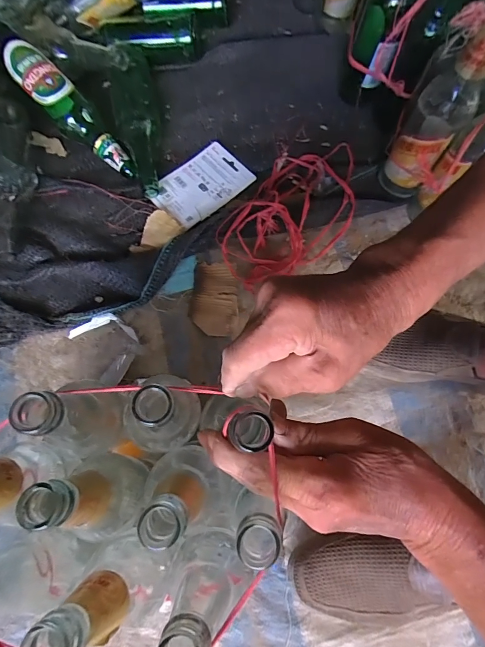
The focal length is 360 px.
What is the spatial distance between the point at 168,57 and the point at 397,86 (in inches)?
16.09

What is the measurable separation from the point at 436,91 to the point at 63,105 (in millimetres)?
571

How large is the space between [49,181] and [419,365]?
0.617 m

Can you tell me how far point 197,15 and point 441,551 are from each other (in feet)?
2.908

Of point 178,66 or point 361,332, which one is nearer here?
point 361,332

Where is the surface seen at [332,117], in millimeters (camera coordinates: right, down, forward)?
(163, -369, 643)

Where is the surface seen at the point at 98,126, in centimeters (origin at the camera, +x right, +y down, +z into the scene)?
(-22.9, -31.5, 59.4)

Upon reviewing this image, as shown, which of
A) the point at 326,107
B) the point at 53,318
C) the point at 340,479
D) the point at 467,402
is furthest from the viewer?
the point at 326,107

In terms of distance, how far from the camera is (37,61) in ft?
1.855

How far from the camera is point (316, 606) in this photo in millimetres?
378

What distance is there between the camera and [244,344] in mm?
221

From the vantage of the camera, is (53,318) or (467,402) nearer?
(467,402)

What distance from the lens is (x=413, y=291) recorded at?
23.1 centimetres

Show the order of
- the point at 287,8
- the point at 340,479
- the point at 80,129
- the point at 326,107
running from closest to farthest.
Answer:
the point at 340,479
the point at 80,129
the point at 326,107
the point at 287,8

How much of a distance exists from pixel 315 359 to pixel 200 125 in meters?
0.580

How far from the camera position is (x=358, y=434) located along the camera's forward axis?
0.775 ft

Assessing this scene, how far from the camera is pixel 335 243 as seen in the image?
55.4 centimetres

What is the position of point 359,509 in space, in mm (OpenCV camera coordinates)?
(71, 112, 211)

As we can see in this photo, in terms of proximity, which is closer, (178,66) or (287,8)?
(178,66)

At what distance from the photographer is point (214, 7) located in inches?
26.90

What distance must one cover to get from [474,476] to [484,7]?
53.6 centimetres

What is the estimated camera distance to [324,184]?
0.585 meters

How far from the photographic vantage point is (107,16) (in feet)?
2.166
